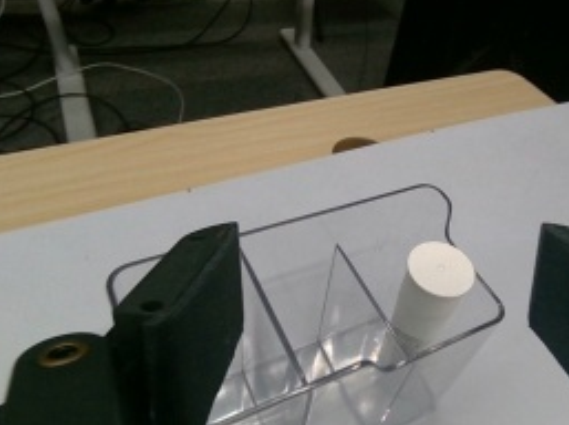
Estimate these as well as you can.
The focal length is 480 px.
Need the white cylinder's length. Use cm. Round it. 4 cm.
will need to grip the white cylinder, how wide is it
Use cm. Round it. 2 cm.
How far does the camera sit from the white cylinder, in cm? Round it. 18 cm.
